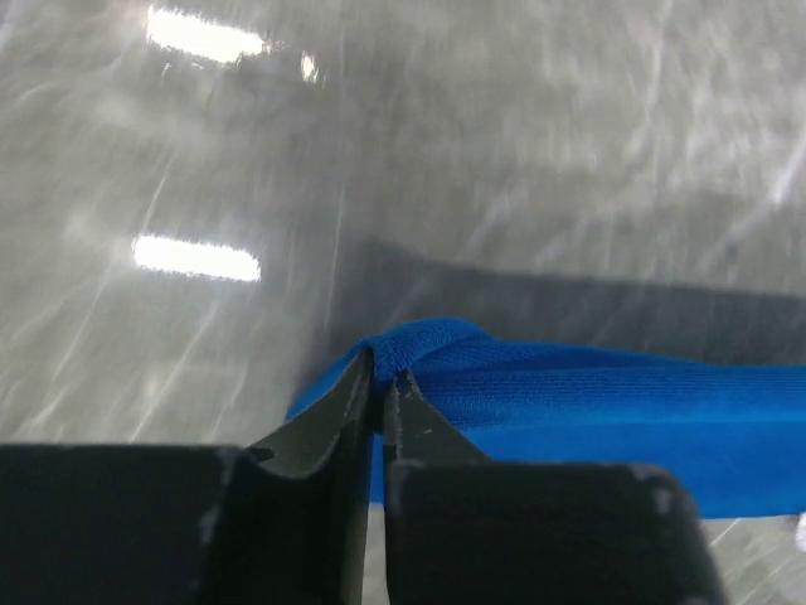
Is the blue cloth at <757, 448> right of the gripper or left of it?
Right.
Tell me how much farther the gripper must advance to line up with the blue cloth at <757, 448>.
5.6 centimeters.
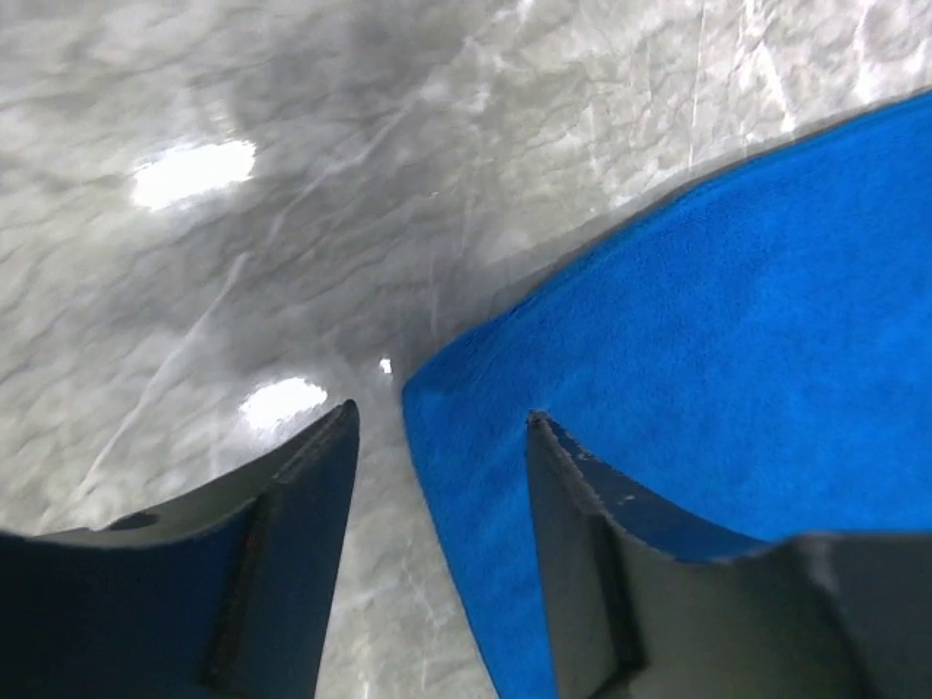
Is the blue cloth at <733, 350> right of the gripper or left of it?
Right.
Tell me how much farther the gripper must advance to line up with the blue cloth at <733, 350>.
6.2 centimeters.
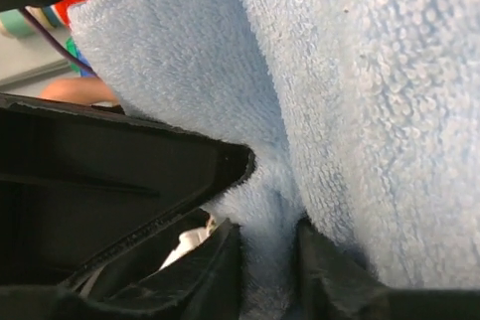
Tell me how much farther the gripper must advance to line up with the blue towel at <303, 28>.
1.0 centimeters.
